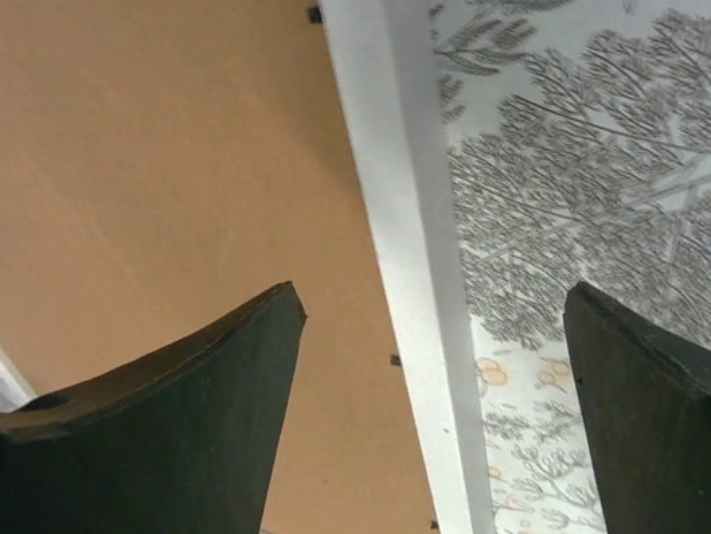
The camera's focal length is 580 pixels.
(1) How far forward, along the gripper's axis, is the brown backing board at 106,159 from the tips of the jaws? [centimetres]
Solution: About 8 cm
(2) How far sideways must you move the gripper to be aligned with the brown backing board at 106,159? [centimetres]
Solution: Left by 12 cm
